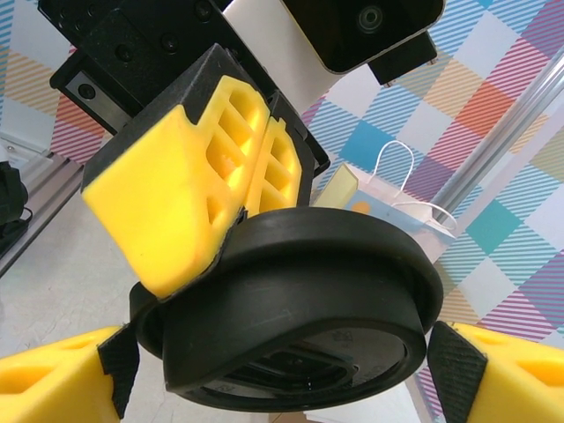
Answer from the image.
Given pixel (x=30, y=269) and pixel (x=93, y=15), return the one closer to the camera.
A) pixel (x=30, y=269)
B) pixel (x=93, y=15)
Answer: B
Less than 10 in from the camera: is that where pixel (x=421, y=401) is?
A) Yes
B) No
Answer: B
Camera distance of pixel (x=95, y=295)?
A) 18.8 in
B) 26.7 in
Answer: A
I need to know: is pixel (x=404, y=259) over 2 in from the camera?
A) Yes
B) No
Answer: A
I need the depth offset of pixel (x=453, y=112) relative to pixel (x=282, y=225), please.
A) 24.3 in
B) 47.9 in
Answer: A
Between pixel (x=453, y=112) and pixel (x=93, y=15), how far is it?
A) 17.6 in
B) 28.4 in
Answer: B
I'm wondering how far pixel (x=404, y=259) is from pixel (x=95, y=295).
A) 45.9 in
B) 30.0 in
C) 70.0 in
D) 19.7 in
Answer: D
